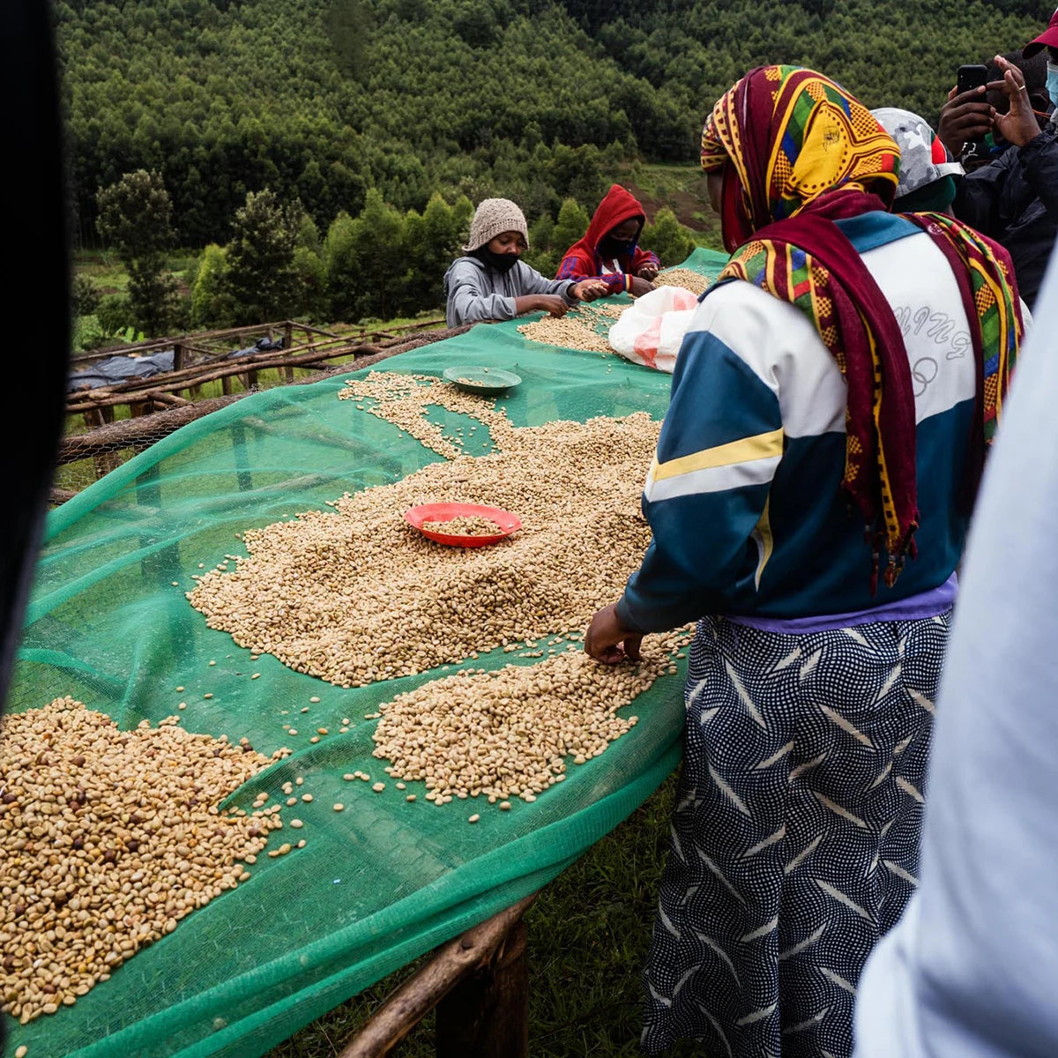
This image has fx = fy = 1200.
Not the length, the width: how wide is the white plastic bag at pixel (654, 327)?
about 0.29 m
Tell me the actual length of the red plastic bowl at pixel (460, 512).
about 0.24 m
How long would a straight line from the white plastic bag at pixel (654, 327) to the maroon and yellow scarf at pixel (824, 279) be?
about 2.00 m
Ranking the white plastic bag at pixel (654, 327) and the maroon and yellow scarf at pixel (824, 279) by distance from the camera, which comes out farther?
the white plastic bag
